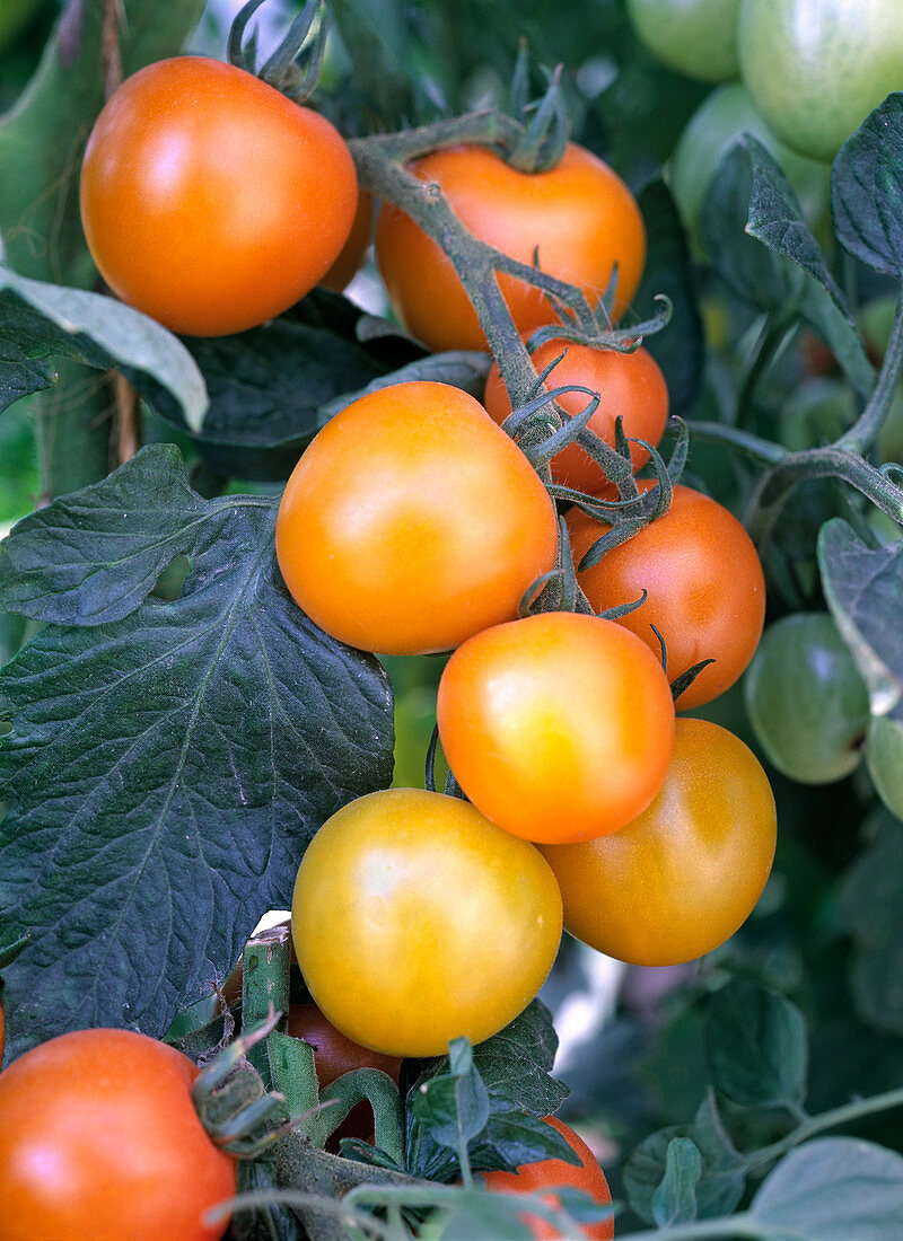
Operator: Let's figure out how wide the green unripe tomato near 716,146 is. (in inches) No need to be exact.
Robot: 2
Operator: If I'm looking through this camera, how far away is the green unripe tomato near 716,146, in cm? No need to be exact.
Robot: 55
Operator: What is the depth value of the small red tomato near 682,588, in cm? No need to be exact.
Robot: 38
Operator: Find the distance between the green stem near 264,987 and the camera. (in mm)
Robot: 376
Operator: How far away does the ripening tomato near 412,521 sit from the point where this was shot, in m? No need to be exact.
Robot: 0.34
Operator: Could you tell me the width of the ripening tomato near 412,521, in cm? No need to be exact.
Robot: 6
